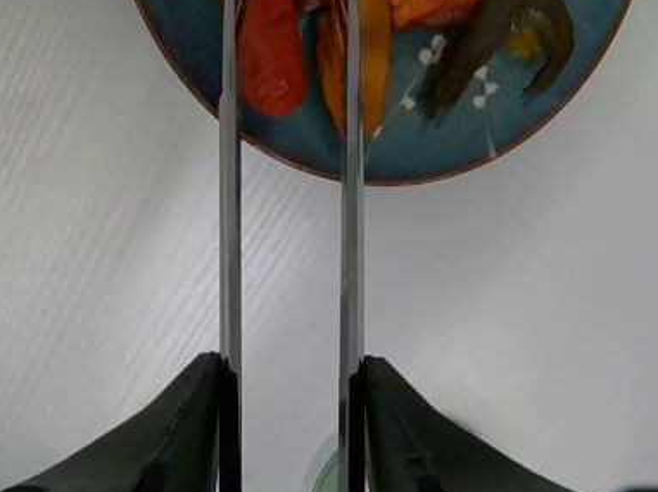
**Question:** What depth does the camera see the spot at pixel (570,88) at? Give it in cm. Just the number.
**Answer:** 29.7

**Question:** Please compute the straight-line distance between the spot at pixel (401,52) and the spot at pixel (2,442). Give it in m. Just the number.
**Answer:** 0.251

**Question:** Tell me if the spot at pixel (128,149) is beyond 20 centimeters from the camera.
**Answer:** yes

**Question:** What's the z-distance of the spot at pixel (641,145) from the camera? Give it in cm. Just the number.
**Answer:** 34.6

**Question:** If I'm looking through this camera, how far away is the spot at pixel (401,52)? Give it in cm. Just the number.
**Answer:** 29.3

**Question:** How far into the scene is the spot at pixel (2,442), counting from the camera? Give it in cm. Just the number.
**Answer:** 30.0

